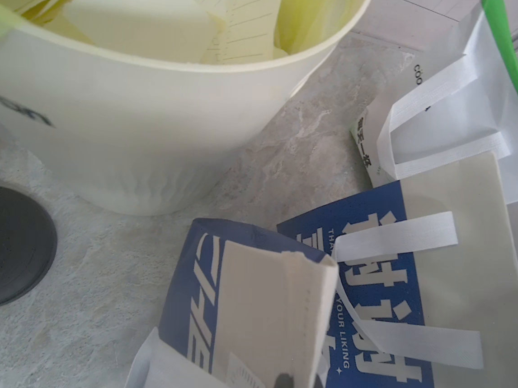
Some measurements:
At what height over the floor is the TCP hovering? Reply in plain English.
The fingertips are 301 mm off the floor.
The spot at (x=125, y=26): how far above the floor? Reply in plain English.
Relative to the floor, the height of the spot at (x=125, y=26) is 222 mm.
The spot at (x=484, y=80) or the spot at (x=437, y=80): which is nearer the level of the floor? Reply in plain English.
Of the spot at (x=484, y=80) and the spot at (x=437, y=80), the spot at (x=437, y=80) is lower.
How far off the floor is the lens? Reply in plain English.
The camera is 395 mm above the floor.
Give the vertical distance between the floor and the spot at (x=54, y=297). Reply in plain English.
Measured up from the floor, the spot at (x=54, y=297) is at 0 mm.
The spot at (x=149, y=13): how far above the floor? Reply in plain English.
The spot at (x=149, y=13) is 222 mm above the floor.
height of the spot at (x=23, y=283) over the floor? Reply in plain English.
Measured up from the floor, the spot at (x=23, y=283) is at 17 mm.
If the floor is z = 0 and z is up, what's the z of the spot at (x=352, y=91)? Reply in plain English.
The spot at (x=352, y=91) is 0 mm above the floor.
